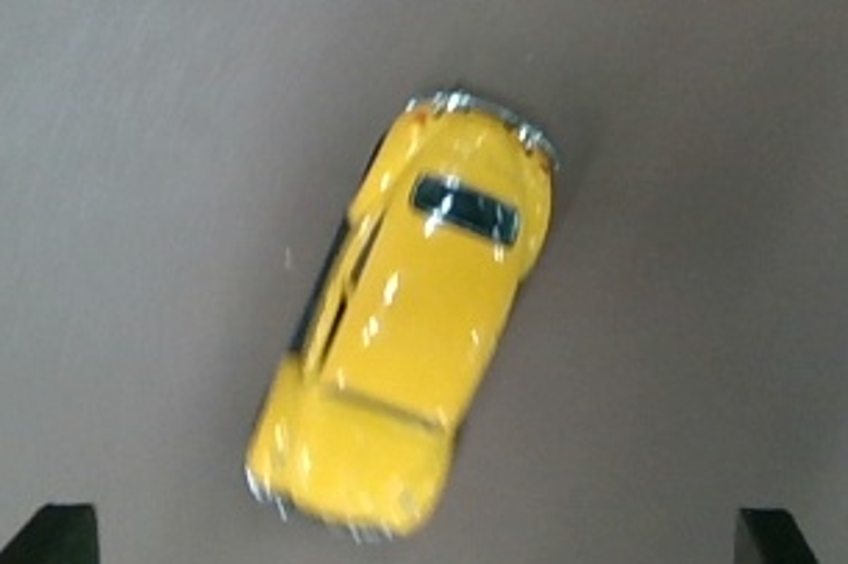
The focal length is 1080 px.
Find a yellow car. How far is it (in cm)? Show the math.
Pixel: (446, 218)
Opposite edges: (323, 520), (493, 103)
Size in the image = sqrt((493 - 323)^2 + (520 - 103)^2) = 450 px
Real size: about 10.6 cm
Depth = focal length * real size / size in the image = 1080 * 10.6 / 450 = 25.4 cm
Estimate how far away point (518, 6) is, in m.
0.270
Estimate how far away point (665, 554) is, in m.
0.287
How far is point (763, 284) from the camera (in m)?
0.285
